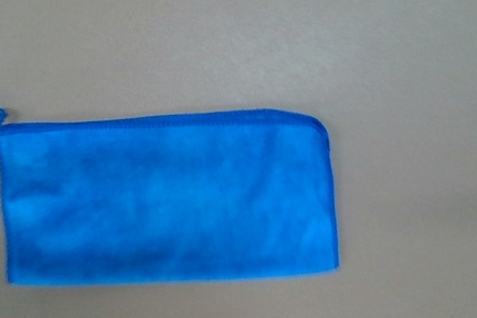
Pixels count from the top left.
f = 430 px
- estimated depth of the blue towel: 15 in
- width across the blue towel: 6 in
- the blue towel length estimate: 11 in
